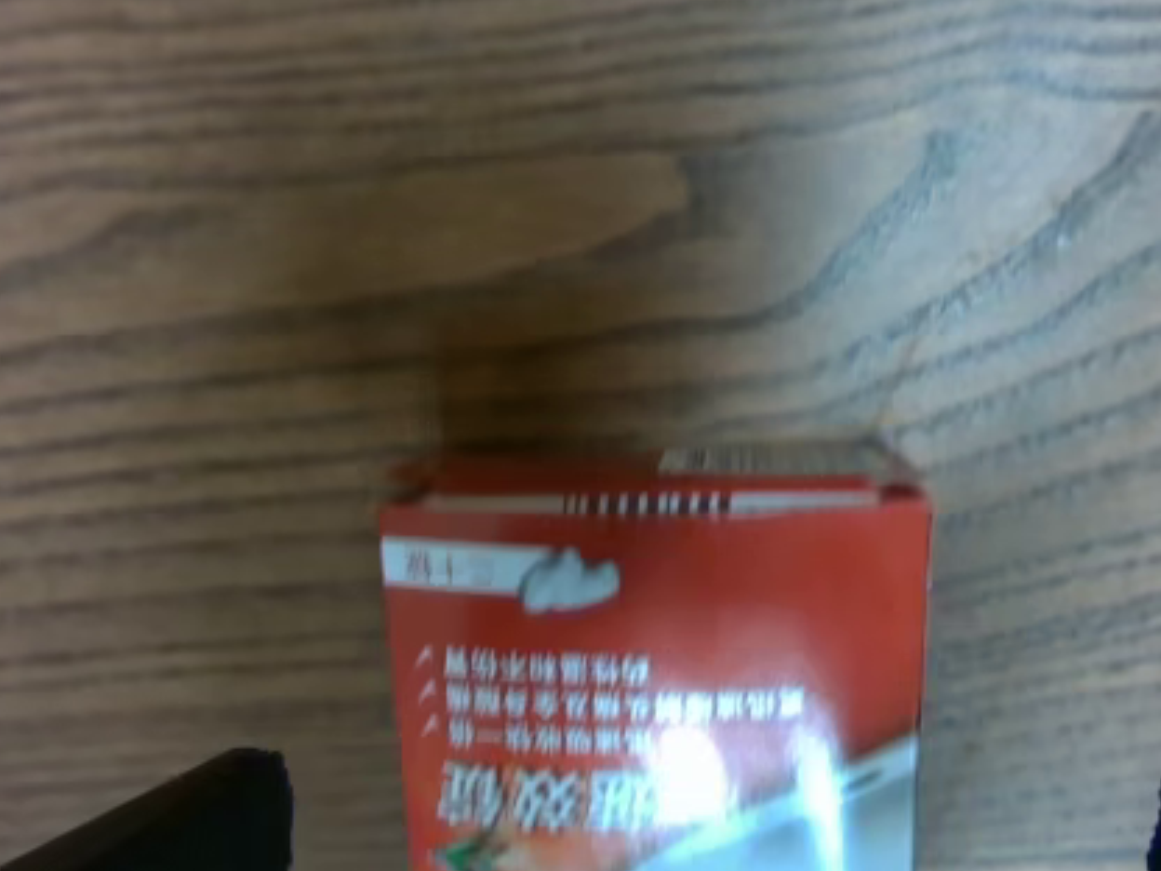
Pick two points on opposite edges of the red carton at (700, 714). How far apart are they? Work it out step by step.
Real size ≈ 6.9 cm
Endpoints: (397, 714), (916, 714)
Size in pixels = 916 − 397 = 519 px
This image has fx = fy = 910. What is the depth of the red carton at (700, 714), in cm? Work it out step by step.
Distance = focal length × real size ÷ size in pixels = 910 × 6.9 ÷ 519 = 12.1 cm
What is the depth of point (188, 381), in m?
0.144
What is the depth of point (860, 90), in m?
0.131
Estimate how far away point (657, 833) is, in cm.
12.1
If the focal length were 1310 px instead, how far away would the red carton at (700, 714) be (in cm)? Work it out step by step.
Distance = focal length × real size ÷ size in pixels = 1310 × 6.9 ÷ 519 = 17.4 cm
